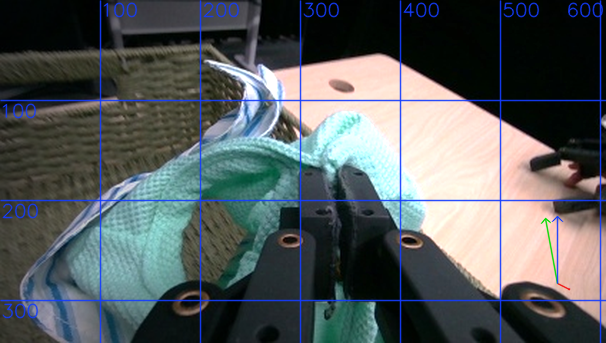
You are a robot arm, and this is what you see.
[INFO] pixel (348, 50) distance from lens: 1.743 metres
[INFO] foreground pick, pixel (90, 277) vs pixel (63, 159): Pixel (90, 277)
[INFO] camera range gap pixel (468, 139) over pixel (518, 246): 0.167 metres
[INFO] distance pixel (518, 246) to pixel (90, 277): 0.418 metres
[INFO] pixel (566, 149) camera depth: 0.469 metres
